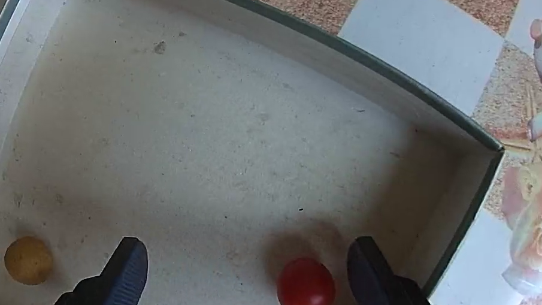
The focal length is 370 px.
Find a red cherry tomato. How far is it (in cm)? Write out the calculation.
Position in the image: (306, 286)
Opposite edges: (276, 287), (335, 287)
Size in the image = 335 - 276 = 59 px
Physical size: about 2.1 cm
Depth = focal length * physical size / size in the image = 370 * 2.1 / 59 = 13.2 cm
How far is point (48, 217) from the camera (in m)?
0.17
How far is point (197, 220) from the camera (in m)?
0.15
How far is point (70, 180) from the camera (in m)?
0.17
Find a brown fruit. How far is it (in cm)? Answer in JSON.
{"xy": [27, 256], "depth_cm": 14.9}
